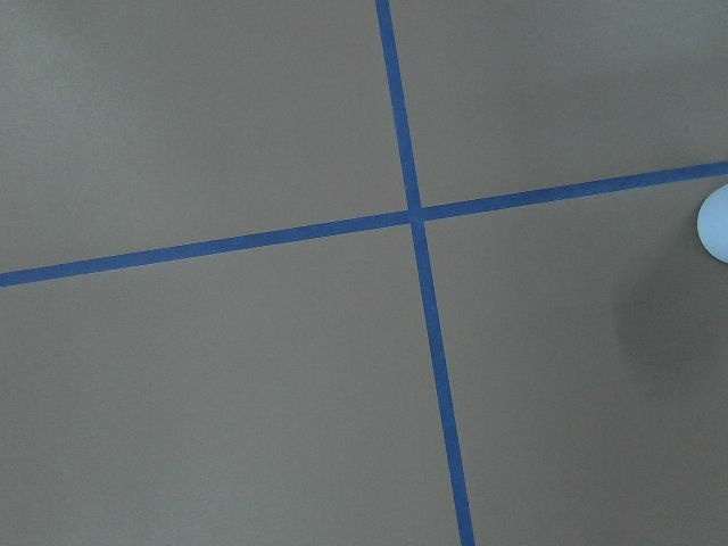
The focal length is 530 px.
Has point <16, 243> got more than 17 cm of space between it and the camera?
Yes
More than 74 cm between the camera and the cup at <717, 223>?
No
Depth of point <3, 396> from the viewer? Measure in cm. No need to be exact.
39
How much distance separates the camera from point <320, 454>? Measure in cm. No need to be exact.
38
